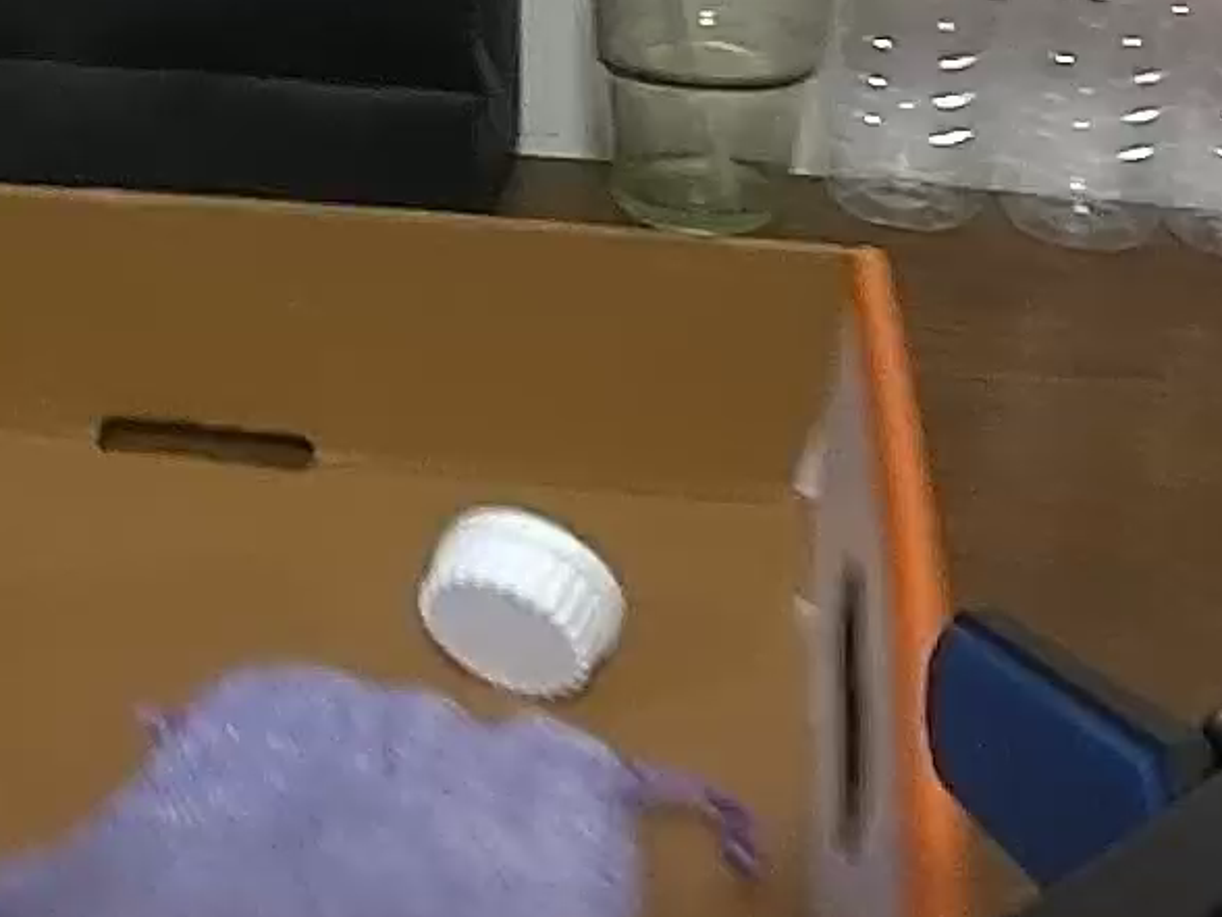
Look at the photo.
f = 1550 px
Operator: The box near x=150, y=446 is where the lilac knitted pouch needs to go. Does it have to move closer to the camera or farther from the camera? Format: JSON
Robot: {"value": "farther"}
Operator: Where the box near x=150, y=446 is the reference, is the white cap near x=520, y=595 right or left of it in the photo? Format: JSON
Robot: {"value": "right"}
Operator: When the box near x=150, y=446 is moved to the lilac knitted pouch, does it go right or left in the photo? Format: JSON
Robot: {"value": "right"}
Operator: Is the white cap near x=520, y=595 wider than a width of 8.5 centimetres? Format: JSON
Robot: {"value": false}
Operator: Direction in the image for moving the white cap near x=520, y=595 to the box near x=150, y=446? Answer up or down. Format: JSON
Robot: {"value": "up"}
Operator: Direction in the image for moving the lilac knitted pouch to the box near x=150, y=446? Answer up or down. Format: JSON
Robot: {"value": "up"}
